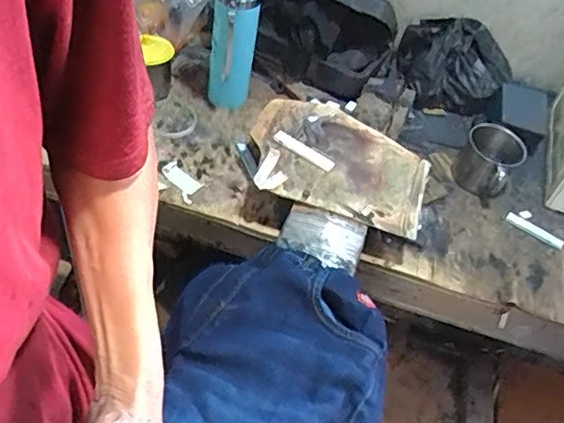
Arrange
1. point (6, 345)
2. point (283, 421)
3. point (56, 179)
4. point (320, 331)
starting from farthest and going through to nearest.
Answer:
point (320, 331) → point (283, 421) → point (56, 179) → point (6, 345)

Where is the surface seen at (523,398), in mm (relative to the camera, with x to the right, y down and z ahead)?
(604, 470, 1404)

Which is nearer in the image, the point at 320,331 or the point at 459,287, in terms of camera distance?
the point at 320,331

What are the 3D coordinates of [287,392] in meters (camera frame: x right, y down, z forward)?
(0.005, 0.166, 0.509)

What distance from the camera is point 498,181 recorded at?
2.604 ft

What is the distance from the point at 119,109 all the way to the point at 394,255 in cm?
45.5

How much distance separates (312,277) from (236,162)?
0.921 feet

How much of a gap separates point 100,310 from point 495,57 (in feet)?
2.431

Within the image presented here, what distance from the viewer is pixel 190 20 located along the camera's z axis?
945 millimetres

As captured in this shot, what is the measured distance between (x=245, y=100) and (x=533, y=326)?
20.49 inches

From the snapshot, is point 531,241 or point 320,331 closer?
point 320,331

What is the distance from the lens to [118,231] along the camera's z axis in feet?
1.289

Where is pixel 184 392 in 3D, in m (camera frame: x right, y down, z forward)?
(-0.090, 0.167, 0.508)

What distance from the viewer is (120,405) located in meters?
0.363

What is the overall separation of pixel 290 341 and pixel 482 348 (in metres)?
1.068

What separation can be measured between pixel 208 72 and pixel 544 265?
560 mm

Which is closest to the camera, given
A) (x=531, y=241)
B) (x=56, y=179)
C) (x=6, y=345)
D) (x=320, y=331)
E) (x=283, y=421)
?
(x=6, y=345)

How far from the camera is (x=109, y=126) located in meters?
0.366

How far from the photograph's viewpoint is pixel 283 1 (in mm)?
859

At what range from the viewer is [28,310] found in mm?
353

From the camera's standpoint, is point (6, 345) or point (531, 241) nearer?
point (6, 345)

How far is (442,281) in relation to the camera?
2.372 feet

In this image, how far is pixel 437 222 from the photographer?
2.553 feet
